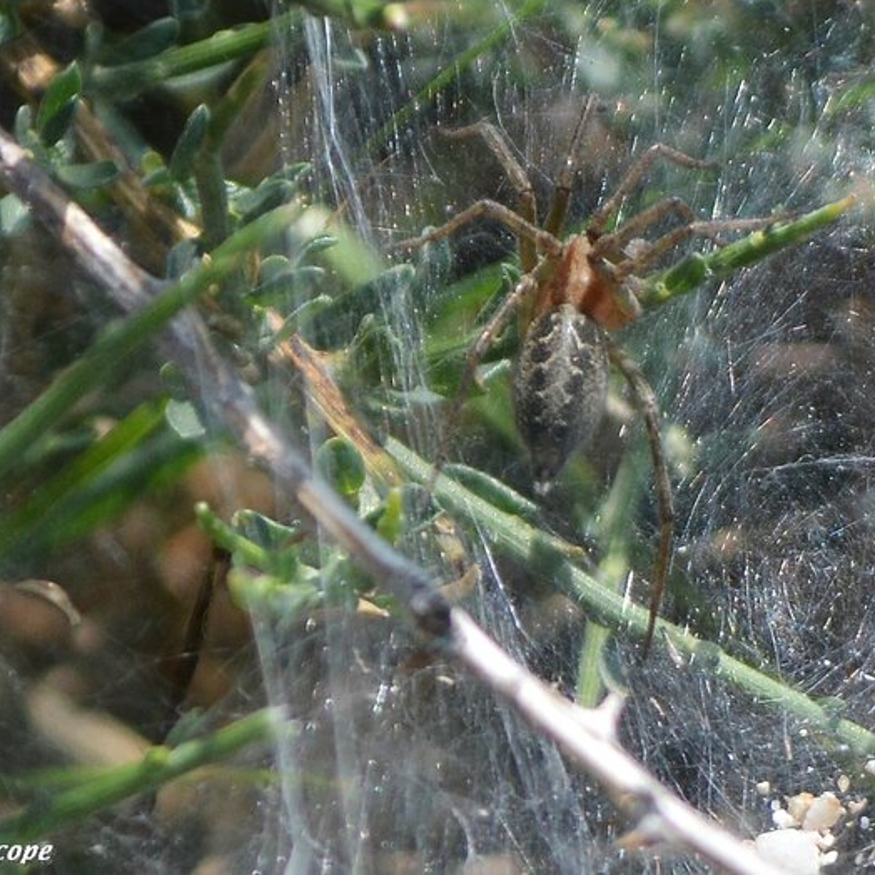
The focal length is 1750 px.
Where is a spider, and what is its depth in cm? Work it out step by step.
Pixel: (578, 316)
Endpoints: (583, 111), (643, 647)
Size in pixels = sqrt((643 - 583)^2 + (647 - 111)^2) = 539 px
Real size ≈ 3.0 cm
Depth = focal length * real size / size in pixels = 1750 * 3.0 / 539 = 9.7 cm
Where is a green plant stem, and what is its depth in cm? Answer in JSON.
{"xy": [680, 640], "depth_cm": 9.1}
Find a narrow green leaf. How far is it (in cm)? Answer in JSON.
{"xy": [59, 106], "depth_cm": 8.1}
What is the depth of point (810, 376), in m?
0.099
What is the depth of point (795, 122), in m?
0.101
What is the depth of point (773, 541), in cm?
9.7
